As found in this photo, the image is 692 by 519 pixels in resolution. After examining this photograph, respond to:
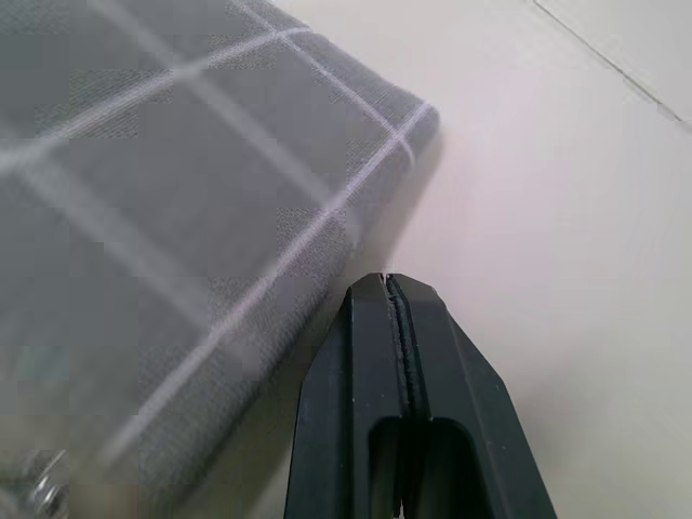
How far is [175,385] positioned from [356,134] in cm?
6.7

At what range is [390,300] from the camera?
0.080m

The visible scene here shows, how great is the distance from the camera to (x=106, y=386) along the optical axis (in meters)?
0.063

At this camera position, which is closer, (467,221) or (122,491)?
(122,491)

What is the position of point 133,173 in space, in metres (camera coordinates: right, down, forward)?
(-0.037, -0.016, 0.077)

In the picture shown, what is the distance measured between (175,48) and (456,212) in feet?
0.274

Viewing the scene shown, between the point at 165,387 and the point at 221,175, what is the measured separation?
0.040m

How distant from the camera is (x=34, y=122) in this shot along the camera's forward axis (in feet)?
0.244

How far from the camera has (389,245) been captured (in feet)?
0.374

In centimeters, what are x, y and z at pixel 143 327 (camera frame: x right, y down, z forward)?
(-3.1, 1.1, 6.7)

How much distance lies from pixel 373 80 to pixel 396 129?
0.017 meters

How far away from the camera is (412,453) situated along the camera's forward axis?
60 millimetres

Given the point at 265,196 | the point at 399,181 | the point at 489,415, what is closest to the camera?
the point at 489,415

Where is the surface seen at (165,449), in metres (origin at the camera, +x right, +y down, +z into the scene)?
(-0.026, 0.028, 0.062)

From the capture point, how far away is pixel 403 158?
0.112m

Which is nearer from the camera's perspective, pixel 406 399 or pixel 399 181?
pixel 406 399

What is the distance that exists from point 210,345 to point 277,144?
0.149ft

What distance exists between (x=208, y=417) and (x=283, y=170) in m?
0.049

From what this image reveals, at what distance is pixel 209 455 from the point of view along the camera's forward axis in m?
0.064

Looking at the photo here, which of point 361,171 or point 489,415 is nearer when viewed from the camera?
point 489,415

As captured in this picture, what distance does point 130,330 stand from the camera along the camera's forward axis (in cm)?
6.6

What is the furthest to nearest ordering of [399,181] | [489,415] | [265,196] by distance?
[399,181]
[265,196]
[489,415]

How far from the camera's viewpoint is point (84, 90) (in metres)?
0.081
